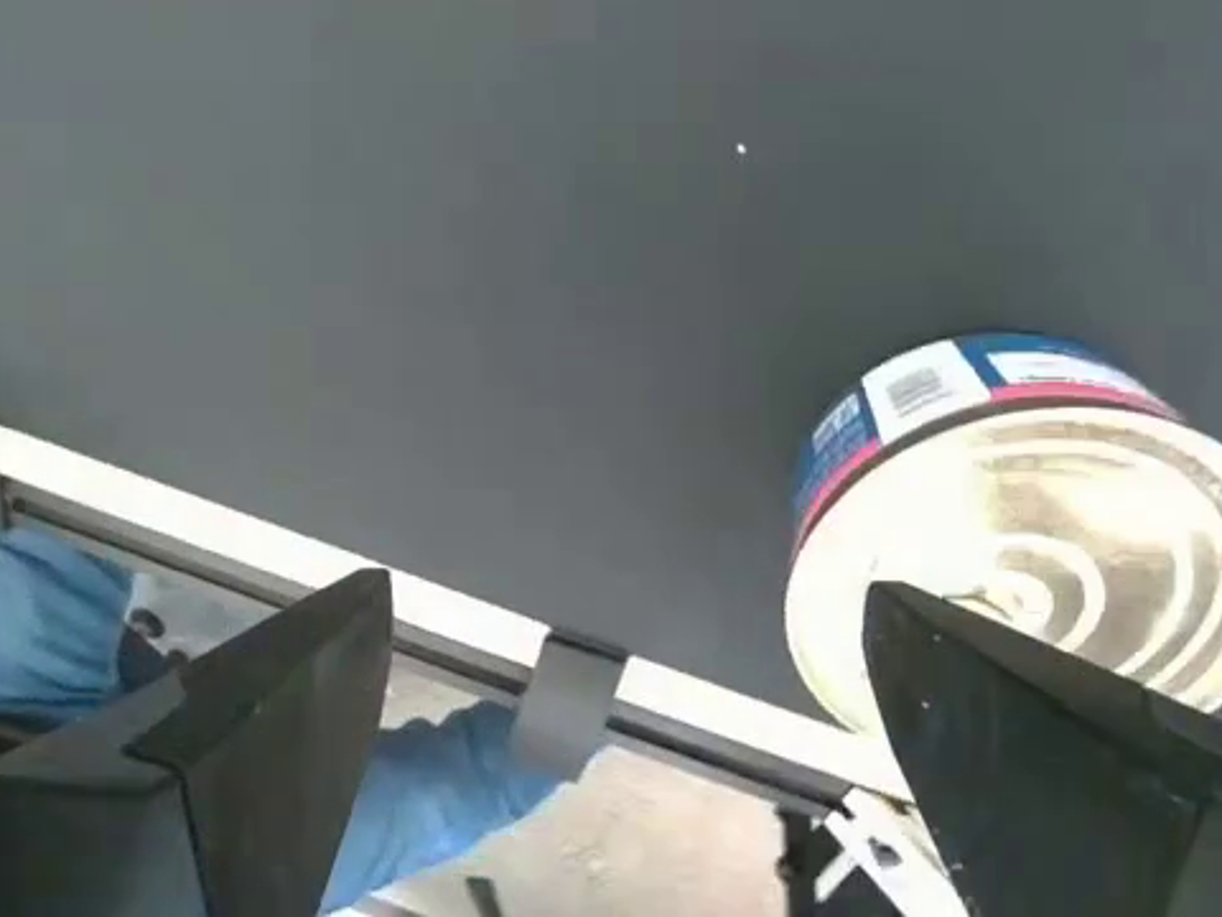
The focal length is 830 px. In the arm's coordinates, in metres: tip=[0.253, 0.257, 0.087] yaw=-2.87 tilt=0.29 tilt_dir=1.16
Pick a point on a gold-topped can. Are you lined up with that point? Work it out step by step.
Gold-topped can: pixel (1045, 584)
Spot straight below the gripper: (682, 330)
Gap right in the image ≈ 0.071 m
Gap up in the image ≈ -0.025 m
Image right, in the arm's axes = (cos(yaw), sin(yaw)) = (cos(-2.87), sin(-2.87)) = (-0.963, -0.268)
Image up, in the arm's axes = (-sin(yaw), cos(yaw)) = (0.268, -0.963)
Move = gap right * image right + gap up * image up = 0.071 * (-0.963, -0.268) + (-0.025) * (0.268, -0.963) = (-0.075, 0.005) m
Target = tip + move = (0.253, 0.257) + (-0.075, 0.005) = (0.178, 0.262) m
Length of the move = sqrt((-0.075)^2 + 0.005^2) = 0.075 m
Lined up (within 0.02 m)? 0.075 >= 0.02, so no
